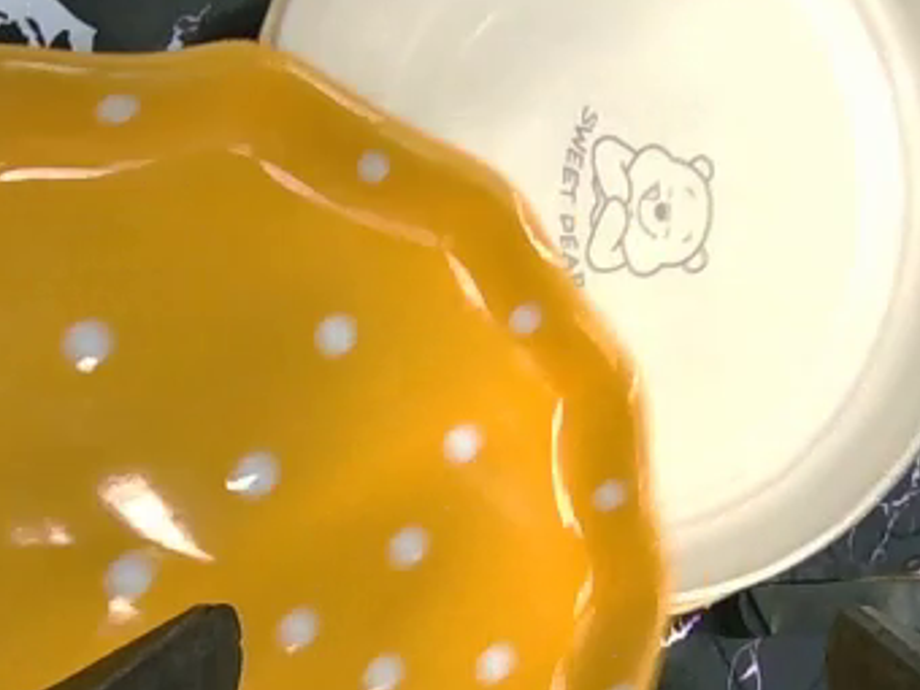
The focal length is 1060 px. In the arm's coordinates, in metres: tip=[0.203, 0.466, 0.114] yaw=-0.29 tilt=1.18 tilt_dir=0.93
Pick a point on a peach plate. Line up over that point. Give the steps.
Peach plate: at (87, 347)
Going straight down, the gripper lands at: (267, 653)
Error right in the image ≈ -0.040 m
Error up in the image ≈ 0.055 m
Image right, in the arm's axes = (cos(yaw), sin(yaw)) = (cos(-0.29), sin(-0.29)) = (0.958, -0.286)
Image up, in the arm's axes = (-sin(yaw), cos(yaw)) = (0.286, 0.958)
Move = error right * image right + error up * image up = -0.040 * (0.958, -0.286) + 0.055 * (0.286, 0.958) = (-0.023, 0.064) m
Target = tip + move = (0.203, 0.466) + (-0.023, 0.064) = (0.180, 0.530) m
Distance to move = sqrt((-0.023)^2 + 0.064^2) = 0.068 m
Lined up to begin with (within 0.02 m)? 0.068 >= 0.02, so no
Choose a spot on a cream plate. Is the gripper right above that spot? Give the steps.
Cream plate: at (707, 52)
Going straight down, the gripper lands at: (267, 653)
Error right in the image ≈ 0.112 m
Error up in the image ≈ 0.166 m
Image right, in the arm's axes = (cos(yaw), sin(yaw)) = (cos(-0.29), sin(-0.29)) = (0.958, -0.286)
Image up, in the arm's axes = (-sin(yaw), cos(yaw)) = (0.286, 0.958)
Move = error right * image right + error up * image up = 0.112 * (0.958, -0.286) + 0.166 * (0.286, 0.958) = (0.155, 0.127) m
Target = tip + move = (0.203, 0.466) + (0.155, 0.127) = (0.358, 0.593) m
Distance to move = sqrt(0.155^2 + 0.127^2) = 0.200 m
Lined up (within 0.02 m)? 0.200 >= 0.02, so no
